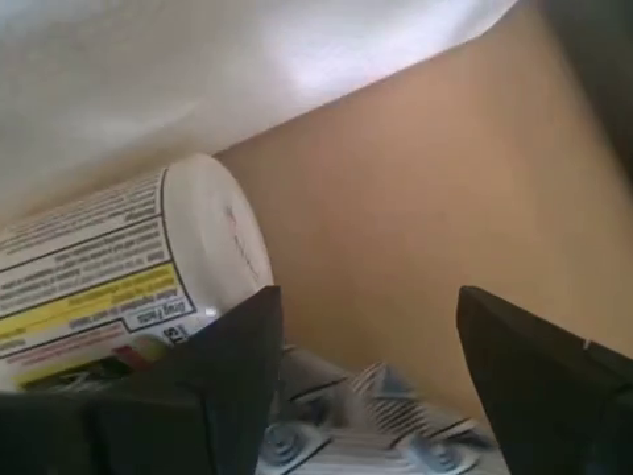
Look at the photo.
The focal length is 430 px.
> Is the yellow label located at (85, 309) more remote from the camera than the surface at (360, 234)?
no
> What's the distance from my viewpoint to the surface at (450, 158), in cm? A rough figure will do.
~14 cm
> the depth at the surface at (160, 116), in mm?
~135 mm
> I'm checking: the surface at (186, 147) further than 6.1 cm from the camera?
yes
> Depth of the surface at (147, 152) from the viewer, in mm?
~139 mm
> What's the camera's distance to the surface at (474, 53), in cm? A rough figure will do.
~14 cm
